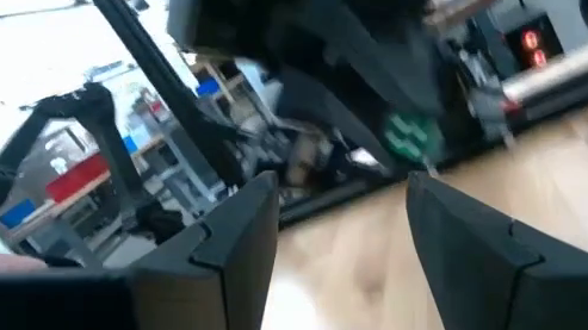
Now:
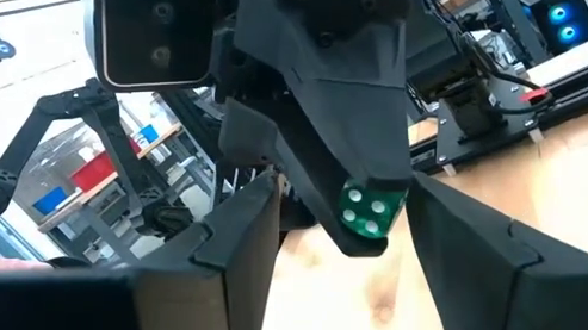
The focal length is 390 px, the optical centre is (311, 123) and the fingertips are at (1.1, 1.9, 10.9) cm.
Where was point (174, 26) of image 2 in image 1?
[244, 9]
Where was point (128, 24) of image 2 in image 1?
[212, 4]
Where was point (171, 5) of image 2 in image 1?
out of view
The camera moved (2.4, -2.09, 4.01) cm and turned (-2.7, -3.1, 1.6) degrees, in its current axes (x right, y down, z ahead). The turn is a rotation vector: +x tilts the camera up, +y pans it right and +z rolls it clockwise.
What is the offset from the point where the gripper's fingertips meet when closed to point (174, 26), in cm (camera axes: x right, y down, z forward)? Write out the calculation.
Match in image 1: (244, 9)
Lens distortion: small
With the camera's turn undone = (244, 9) rotated by (2.7, 3.1, -1.6) degrees = (261, -9)
Disparity in x = 261 - 174 = 87 px
Pixels from centre = 261 - 311 = -50 px
Depth = (focal length * move right - pixels from centre * move ahead) / disparity = (390 * 2.4 - (-50) * 4.01) / 87 = (936 - (-200.5)) / 87 = 1136.5 / 87 = 13.1 cm
Right of the camera = (x - centre x) * depth / focal length = (174 - 311) * 13.1 / 390 = -4.6 cm
Down from the camera = (y - centre y) * depth / focal length = (26 - 123) * 13.1 / 390 = -3.3 cm
From the fingertips = (right, down, depth) - fingertips = (-4.6, -3.3, 13.1) - (1.1, 1.9, 10.9) = (-5.7, -5.2, 2.2) cm
Between the fingers? no
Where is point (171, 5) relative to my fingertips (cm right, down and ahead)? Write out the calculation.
Match in image 1: out of view, so can't triangulate
Estimated depth: about 13.8 cm
Right of the camera = (x - centre x) * depth / focal length = (171 - 311) * 13.8 / 390 = -5.0 cm
Down from the camera = (y - centre y) * depth / focal length = (5 - 123) * 13.8 / 390 = -4.2 cm
From the fingertips = (right, down, depth) - fingertips = (-5.0, -4.2, 13.8) - (1.1, 1.9, 10.9) = (-6.1, -6.1, 2.9) cm
Between the fingers? no
